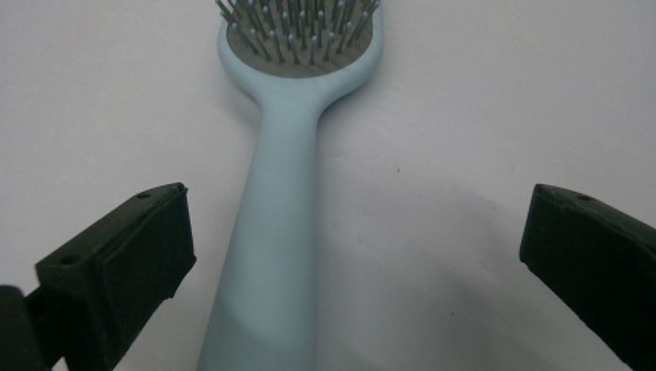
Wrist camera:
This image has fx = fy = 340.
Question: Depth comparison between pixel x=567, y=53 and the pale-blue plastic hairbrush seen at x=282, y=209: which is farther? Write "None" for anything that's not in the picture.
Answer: pixel x=567, y=53

